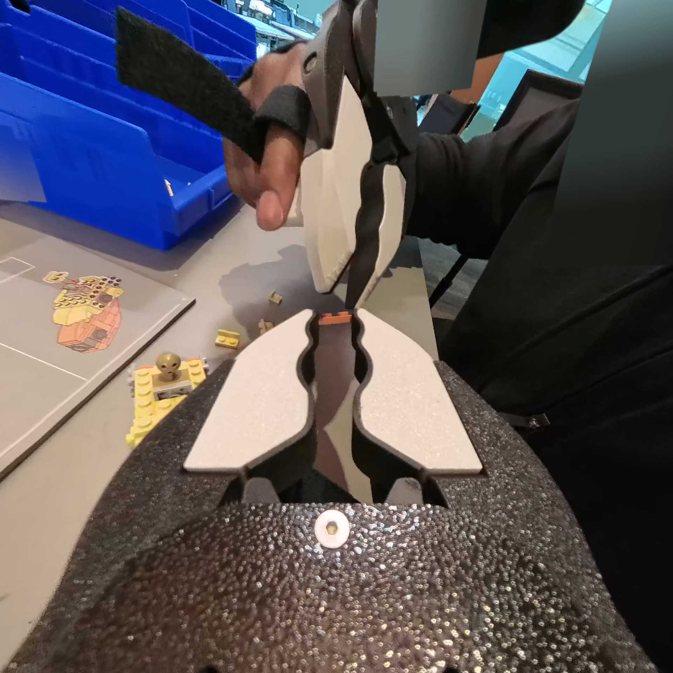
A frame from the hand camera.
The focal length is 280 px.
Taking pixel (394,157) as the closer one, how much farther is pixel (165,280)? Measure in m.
About 0.078 m.
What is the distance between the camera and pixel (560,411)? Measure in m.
About 0.187 m.
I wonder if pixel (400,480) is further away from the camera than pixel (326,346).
No.
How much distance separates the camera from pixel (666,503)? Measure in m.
About 0.133 m.
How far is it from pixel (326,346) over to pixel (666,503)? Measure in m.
About 0.215 m.
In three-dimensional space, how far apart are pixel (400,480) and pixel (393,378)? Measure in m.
About 0.033 m.
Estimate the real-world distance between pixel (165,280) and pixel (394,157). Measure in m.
About 0.205 m.
